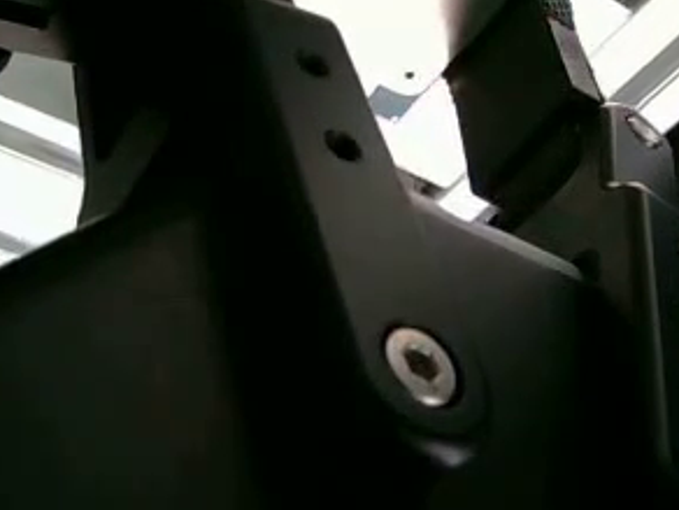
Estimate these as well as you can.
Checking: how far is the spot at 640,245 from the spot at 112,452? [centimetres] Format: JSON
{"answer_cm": 6.5}
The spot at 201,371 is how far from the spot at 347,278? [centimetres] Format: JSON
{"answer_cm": 1.3}
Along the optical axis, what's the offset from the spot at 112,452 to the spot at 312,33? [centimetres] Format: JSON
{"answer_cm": 3.2}
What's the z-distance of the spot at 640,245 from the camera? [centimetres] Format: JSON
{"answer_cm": 10.4}
